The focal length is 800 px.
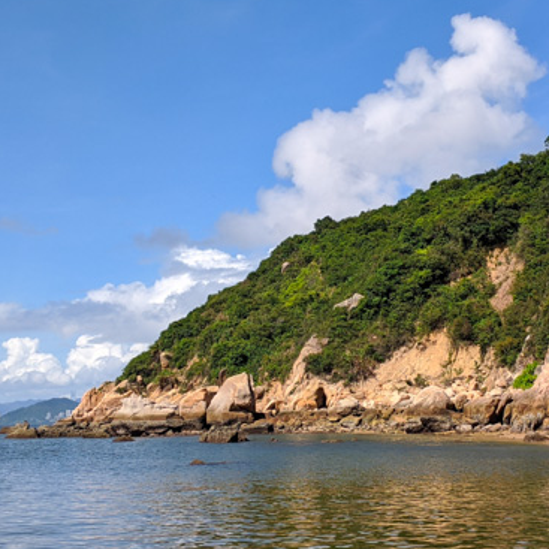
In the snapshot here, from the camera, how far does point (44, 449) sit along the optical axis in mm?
66578

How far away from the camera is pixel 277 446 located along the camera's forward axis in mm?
54691

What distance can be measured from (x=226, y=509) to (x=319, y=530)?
5.22m

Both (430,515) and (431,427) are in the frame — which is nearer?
(430,515)

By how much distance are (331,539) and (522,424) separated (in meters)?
44.1

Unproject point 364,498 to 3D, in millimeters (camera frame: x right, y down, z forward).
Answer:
(2704, 6887, 24683)

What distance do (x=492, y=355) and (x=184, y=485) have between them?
2119 inches

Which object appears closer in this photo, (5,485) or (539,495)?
(539,495)

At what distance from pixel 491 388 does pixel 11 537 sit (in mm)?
62110

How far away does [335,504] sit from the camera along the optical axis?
23.2 metres

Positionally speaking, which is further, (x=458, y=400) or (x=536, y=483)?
(x=458, y=400)

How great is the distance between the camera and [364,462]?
1552 inches

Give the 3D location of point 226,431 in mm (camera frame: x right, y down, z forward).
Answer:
(-3805, 12298, 62040)

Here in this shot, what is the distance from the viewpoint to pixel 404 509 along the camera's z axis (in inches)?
866

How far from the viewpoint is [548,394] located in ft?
187

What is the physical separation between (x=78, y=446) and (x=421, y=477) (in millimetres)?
45289

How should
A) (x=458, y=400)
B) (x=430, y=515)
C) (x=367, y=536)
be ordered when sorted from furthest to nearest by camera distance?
(x=458, y=400)
(x=430, y=515)
(x=367, y=536)

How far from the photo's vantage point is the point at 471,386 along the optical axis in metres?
77.7

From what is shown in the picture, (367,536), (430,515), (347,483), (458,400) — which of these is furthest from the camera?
(458,400)

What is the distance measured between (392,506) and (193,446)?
131 feet

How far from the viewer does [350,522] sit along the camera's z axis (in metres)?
19.6

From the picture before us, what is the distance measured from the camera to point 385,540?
1688 cm

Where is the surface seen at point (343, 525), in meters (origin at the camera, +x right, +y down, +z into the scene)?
(1.60, 5.97, 19.06)
